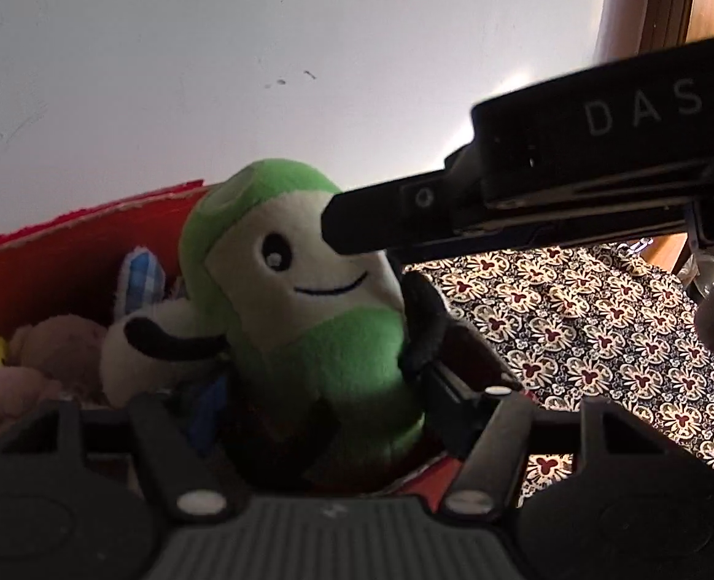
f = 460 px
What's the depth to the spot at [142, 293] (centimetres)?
21.9cm
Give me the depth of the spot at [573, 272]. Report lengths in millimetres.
445mm
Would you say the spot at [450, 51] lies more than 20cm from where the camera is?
yes
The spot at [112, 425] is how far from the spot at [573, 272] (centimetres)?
45.7cm
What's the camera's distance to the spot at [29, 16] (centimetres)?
19.3cm
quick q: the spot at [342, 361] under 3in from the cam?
no
